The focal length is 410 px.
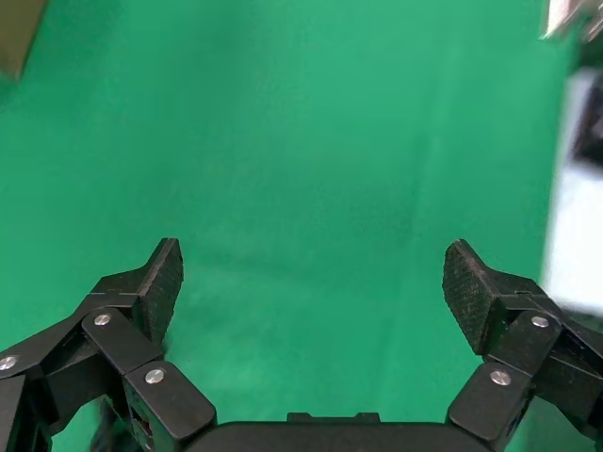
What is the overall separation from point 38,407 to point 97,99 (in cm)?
21.6

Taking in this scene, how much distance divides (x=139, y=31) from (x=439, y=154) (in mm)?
216

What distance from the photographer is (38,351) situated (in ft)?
0.303

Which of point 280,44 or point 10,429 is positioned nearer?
point 10,429

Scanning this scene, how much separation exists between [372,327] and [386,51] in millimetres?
191

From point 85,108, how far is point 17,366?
20.8 centimetres

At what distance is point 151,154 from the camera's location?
257 mm

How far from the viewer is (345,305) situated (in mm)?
274

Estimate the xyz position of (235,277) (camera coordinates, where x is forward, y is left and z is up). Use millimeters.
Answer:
(262, 43, -33)

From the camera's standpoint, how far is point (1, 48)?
224mm

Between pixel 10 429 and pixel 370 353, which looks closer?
pixel 10 429

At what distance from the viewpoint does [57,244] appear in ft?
0.802

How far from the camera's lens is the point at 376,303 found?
0.278 m

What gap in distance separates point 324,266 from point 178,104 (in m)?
0.142

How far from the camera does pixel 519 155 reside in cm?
30.3

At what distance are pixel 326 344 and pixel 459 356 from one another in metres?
0.096

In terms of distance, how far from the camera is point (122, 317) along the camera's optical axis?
0.338ft

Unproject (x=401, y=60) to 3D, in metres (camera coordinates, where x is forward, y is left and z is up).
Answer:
(0.290, -0.070, 0.116)

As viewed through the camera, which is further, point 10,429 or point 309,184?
point 309,184

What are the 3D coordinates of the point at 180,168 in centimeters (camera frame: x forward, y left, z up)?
(26.0, 7.7, 3.7)

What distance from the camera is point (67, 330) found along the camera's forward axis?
10.0 centimetres
